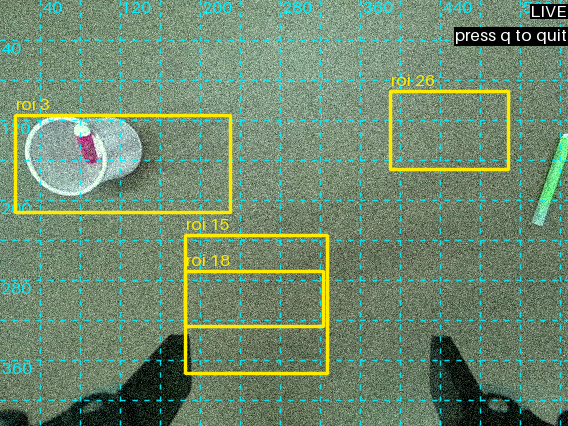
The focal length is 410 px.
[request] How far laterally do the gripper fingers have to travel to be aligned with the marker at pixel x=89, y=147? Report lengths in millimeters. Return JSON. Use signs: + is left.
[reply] {"left_mm": 269}
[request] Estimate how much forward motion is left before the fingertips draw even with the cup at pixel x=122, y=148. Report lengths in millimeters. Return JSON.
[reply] {"answer_mm": 324}
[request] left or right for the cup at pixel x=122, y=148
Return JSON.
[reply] {"answer": "left"}
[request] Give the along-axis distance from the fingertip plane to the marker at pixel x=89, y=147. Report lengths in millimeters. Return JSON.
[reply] {"answer_mm": 295}
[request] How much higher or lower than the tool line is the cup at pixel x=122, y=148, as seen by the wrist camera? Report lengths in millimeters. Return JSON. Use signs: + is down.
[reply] {"down_mm": -81}
